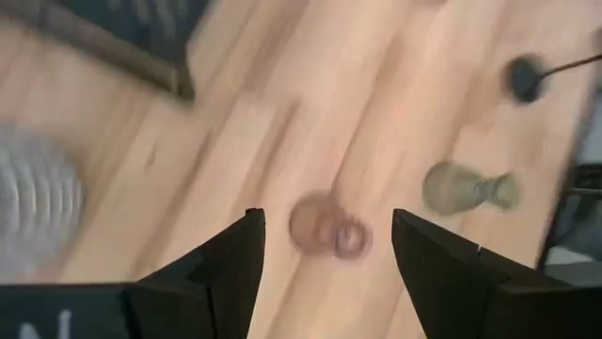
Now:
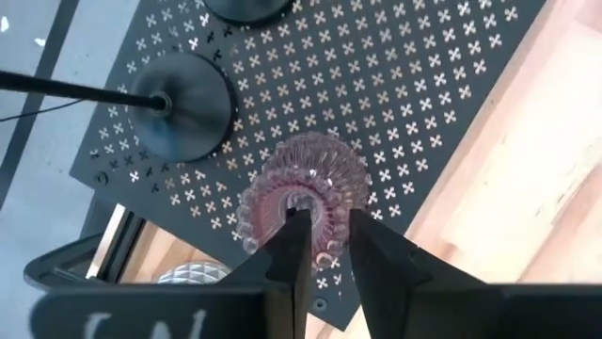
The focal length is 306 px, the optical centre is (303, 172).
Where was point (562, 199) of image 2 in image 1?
[375, 61]
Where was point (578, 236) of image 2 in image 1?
[390, 92]
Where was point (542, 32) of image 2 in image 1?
out of view
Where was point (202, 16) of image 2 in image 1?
out of view
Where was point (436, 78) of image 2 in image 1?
out of view
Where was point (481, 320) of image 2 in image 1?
on the gripper
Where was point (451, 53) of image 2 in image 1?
out of view
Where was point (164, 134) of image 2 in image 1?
out of view
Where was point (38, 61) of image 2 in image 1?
out of view
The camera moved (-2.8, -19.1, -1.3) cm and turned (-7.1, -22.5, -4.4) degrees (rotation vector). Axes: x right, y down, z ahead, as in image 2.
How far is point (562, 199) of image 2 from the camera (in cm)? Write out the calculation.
Match in image 1: (375, 61)
Lens distortion: small
With the camera's turn undone = (375, 61) rotated by (7.1, 22.5, 4.4) degrees = (547, -1)
Parallax in y = -1 - 199 = -200 px
Pixels from centre = -1 - 172 = -173 px
Depth = (focal length * move down - pixels from centre * move ahead) / parallax = (306 * (-19.1) - (-173) * (-1.3)) / (-200) = (-5844.6 - 224.9) / (-200) = -6069.5 / (-200) = 30.3 cm
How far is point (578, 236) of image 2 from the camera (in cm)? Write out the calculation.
Match in image 1: (390, 92)
Lens distortion: small
With the camera's turn undone = (390, 92) rotated by (7.1, 22.5, 4.4) degrees = (564, 39)
Parallax in y = 39 - 236 = -197 px
Pixels from centre = 39 - 172 = -133 px
Depth = (focal length * move down - pixels from centre * move ahead) / parallax = (306 * (-19.1) - (-133) * (-1.3)) / (-197) = (-5844.6 - 172.9) / (-197) = -6017.5 / (-197) = 30.5 cm
